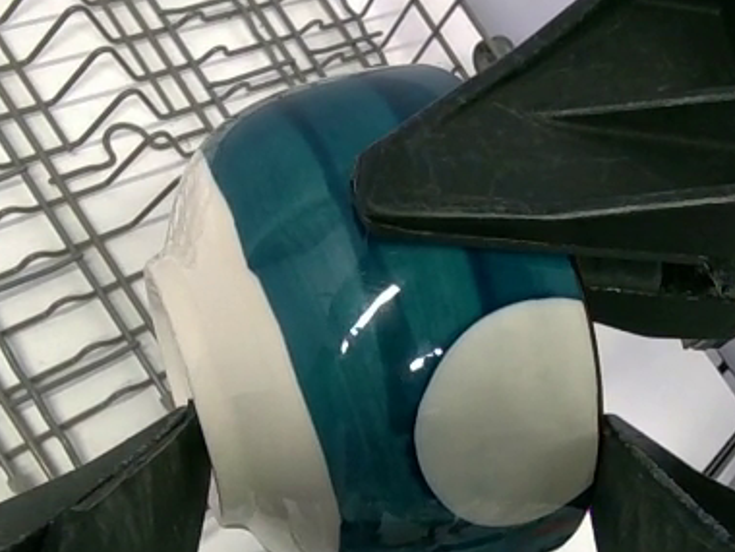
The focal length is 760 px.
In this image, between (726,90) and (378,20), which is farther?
(378,20)

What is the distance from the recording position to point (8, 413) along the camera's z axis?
390 millimetres

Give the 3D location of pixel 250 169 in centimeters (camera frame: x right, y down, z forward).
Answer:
(-1.9, -1.8, 13.1)

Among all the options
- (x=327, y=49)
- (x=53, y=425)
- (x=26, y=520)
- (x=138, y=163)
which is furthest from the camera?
(x=327, y=49)

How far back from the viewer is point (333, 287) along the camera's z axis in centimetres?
11.8

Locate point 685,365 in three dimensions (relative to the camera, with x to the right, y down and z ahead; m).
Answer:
(0.265, 0.074, 0.607)

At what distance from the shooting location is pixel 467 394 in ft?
0.388

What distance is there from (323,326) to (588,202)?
0.046 metres

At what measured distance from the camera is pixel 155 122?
0.494 m

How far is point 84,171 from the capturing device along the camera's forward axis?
460mm

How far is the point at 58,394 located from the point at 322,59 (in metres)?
0.301

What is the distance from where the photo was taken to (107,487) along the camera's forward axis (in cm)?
10.3

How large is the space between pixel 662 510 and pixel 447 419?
0.035 metres

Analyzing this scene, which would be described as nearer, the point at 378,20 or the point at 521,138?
the point at 521,138

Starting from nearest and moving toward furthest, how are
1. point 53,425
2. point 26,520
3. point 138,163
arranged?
point 26,520 < point 53,425 < point 138,163

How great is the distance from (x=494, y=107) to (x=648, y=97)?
0.096 feet

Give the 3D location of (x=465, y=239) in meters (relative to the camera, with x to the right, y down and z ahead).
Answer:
(0.016, -0.006, 0.119)

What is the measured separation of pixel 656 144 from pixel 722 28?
36mm

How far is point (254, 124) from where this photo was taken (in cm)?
13.9

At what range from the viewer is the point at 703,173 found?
0.126 m

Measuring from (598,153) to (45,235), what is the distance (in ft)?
1.247

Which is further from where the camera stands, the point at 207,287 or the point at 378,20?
the point at 378,20

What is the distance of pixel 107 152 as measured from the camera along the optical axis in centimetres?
47.3
